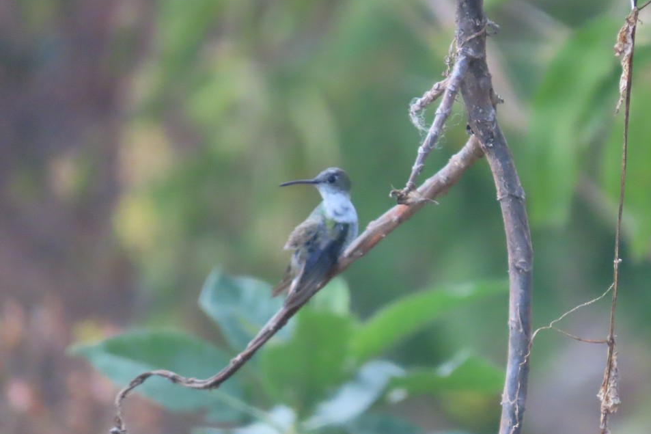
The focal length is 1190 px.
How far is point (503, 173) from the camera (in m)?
0.580
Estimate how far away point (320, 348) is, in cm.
91.1
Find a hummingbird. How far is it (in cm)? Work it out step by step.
Location: (320, 236)
Edge pixels: (294, 303), (344, 171)
Apparent span = sqrt((344 - 294)**2 + (303 - 171)**2) = 141 px
Real span ~ 7.6 cm
Distance = focal length * real span / apparent span = 1190 * 7.6 / 141 = 64.1 cm
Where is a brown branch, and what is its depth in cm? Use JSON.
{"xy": [343, 262], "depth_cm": 62.3}
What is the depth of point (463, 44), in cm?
56.6
